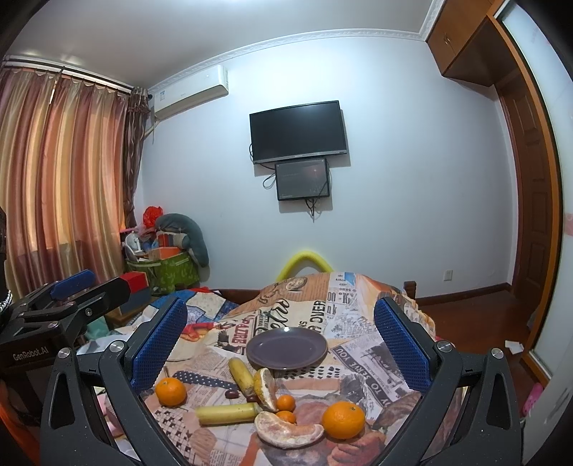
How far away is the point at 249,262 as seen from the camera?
6.128ft

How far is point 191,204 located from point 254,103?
1.064 m

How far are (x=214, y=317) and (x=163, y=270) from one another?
77.5 cm

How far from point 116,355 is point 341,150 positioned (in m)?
1.665

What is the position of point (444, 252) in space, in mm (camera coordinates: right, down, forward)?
(1364, 126, 1471)

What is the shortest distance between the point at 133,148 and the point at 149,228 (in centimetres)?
86.7

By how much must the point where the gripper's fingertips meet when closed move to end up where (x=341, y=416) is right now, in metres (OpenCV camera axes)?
(0.085, 0.215, 0.098)

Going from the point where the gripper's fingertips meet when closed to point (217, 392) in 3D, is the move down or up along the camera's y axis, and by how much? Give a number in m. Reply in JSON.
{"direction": "down", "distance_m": 0.264}

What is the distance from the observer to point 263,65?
155.9cm

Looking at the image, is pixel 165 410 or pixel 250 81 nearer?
pixel 165 410

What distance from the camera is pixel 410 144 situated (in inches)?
55.42

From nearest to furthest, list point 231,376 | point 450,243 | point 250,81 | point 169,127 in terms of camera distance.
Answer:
point 231,376, point 450,243, point 250,81, point 169,127

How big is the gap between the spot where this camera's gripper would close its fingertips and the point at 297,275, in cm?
167.2

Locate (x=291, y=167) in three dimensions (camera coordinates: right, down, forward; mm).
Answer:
(81, -521, 1585)

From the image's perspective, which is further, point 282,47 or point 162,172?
point 162,172

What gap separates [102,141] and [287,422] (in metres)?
2.341

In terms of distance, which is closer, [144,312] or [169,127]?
[144,312]

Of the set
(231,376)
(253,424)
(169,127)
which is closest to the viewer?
(253,424)

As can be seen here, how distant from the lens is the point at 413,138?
1.389 meters

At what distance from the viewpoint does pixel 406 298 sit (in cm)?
74.7

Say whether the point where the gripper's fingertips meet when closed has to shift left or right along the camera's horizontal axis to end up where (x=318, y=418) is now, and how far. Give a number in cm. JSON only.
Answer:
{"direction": "right", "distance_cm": 6.1}

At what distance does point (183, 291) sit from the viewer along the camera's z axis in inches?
49.47

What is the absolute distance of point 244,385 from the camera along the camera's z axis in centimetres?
34.3

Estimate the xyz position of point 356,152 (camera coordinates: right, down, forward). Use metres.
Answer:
(0.578, -0.643, 1.529)

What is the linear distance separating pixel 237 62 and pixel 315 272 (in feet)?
6.778

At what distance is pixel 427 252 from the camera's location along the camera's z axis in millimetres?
1510

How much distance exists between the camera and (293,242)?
175.8 cm
